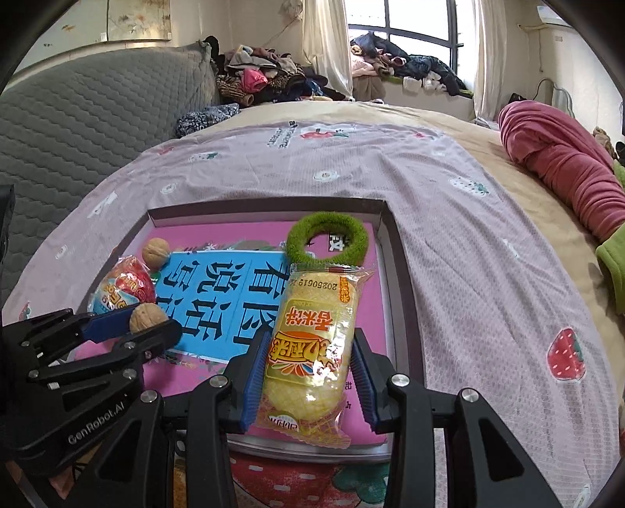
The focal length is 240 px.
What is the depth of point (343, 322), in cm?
10.9
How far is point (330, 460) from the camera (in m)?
0.090
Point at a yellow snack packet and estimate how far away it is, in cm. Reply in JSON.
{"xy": [307, 367], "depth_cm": 9.5}
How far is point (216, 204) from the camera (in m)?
0.260
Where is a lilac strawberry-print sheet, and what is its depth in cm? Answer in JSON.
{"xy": [506, 325], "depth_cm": 15.2}
